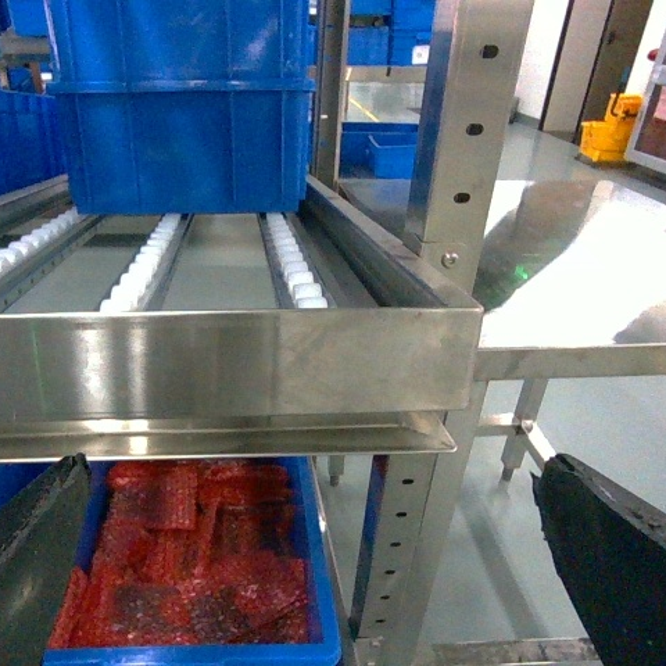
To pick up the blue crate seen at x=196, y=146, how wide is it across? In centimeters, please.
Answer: Approx. 15.9 centimeters
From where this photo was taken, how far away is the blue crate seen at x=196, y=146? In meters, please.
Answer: Approx. 0.734 meters
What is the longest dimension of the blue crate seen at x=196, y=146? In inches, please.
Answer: Approx. 12.4 inches
